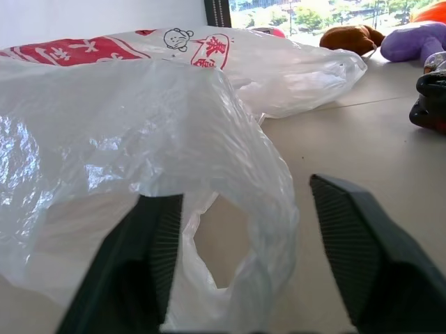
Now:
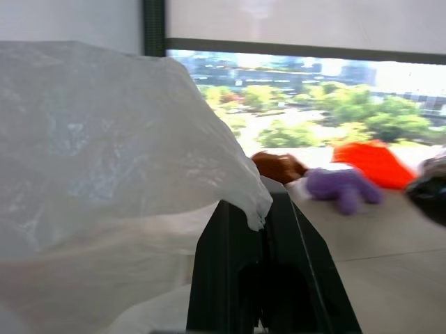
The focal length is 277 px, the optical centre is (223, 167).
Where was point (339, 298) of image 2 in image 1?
on the gripper
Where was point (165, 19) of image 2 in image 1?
out of view
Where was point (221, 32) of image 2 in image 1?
out of view
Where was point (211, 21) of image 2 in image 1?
out of view
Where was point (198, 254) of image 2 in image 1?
on the gripper
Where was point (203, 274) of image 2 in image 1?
on the gripper
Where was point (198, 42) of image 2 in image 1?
out of view
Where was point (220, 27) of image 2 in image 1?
out of view
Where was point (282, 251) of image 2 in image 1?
on the gripper
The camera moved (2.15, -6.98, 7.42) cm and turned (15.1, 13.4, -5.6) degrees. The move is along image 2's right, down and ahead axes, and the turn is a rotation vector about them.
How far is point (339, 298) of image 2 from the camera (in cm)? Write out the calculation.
Same point in image 1: it moves with the camera, so can't triangulate
Depth by eye ≈ 5.7 cm
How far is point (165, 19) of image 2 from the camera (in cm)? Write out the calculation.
Same point in image 1: out of view, so can't triangulate
Depth by eye ≈ 69.3 cm
